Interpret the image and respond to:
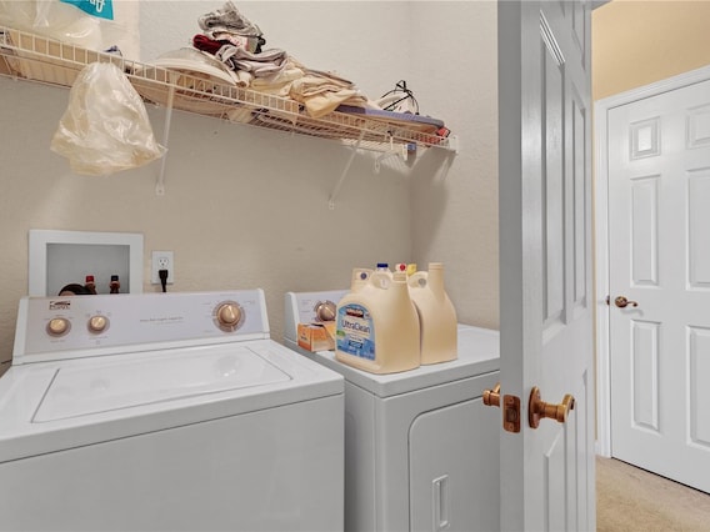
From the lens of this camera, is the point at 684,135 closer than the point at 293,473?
No

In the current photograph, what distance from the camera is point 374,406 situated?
1191mm

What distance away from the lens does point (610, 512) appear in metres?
2.01

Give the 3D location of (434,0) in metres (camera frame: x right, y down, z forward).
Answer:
(0.44, -1.47, 2.26)

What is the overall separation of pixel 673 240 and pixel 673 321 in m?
0.46

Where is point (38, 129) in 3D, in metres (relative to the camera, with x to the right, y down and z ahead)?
(-1.13, -0.49, 1.48)

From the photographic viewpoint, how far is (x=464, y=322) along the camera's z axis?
6.89ft

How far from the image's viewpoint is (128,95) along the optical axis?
124 cm

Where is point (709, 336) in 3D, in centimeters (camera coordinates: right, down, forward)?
(187, 37, 214)

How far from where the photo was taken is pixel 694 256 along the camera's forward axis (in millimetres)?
2186

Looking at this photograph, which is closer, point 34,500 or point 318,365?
point 34,500

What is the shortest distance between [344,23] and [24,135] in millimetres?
1543

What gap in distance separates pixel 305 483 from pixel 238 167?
1.35 m

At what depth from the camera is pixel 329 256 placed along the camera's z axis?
212cm

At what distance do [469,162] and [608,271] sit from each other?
1.28 metres

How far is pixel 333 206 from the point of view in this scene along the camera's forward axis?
2.13 metres

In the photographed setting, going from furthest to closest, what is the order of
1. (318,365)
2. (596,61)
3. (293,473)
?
(596,61) > (318,365) > (293,473)

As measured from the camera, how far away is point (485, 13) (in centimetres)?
199

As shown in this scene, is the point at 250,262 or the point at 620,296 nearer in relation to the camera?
the point at 250,262

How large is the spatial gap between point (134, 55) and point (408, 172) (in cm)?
148

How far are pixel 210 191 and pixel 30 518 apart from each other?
1.30 meters

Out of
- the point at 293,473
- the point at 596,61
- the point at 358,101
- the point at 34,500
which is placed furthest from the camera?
the point at 596,61

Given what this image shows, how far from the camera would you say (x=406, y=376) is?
1227 mm
